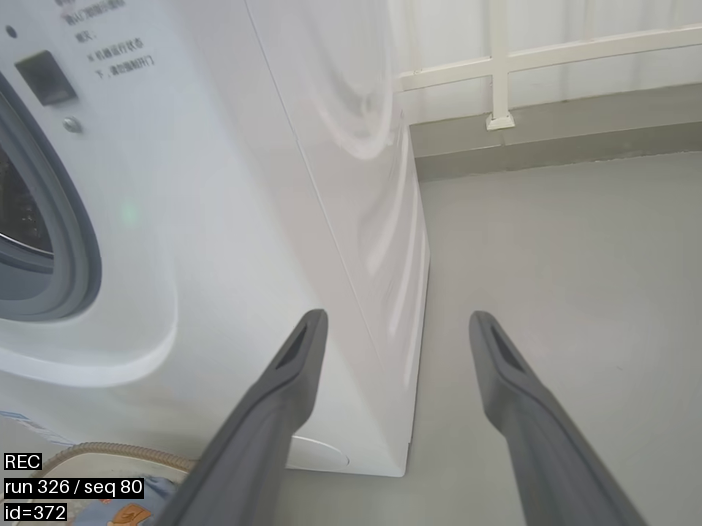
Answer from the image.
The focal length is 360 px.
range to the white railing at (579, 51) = 73 cm
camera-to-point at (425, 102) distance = 94 cm
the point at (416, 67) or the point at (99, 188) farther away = the point at (416, 67)
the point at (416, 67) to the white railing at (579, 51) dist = 36 cm
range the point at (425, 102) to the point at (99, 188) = 89 cm
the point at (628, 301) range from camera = 50 cm
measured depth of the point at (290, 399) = 7 cm
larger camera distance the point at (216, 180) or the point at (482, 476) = the point at (482, 476)
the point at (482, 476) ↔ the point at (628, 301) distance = 35 cm
